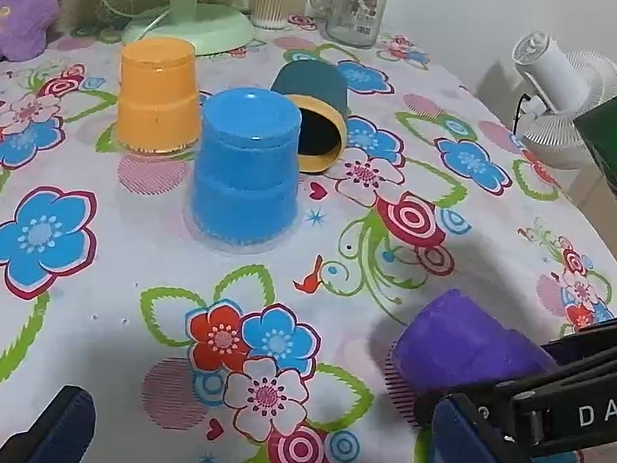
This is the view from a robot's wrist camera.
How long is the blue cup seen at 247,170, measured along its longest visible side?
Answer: 3.6 in
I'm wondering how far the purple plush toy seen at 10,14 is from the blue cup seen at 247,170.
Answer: 17.0 in
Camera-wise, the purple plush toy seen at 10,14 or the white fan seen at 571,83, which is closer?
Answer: the purple plush toy
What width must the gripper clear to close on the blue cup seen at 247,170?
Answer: 2.3 in
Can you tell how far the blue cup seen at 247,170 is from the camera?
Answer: 8.1 in
